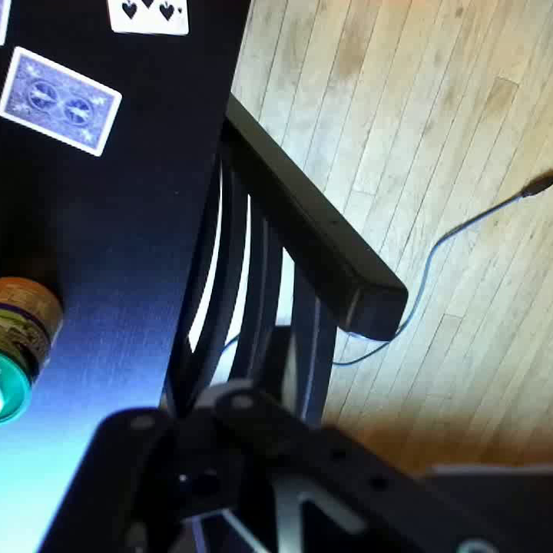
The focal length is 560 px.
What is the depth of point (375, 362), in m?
1.700
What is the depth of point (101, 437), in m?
0.103
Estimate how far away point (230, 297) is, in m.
0.618
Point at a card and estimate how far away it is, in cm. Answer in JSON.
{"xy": [57, 102], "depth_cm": 50.3}
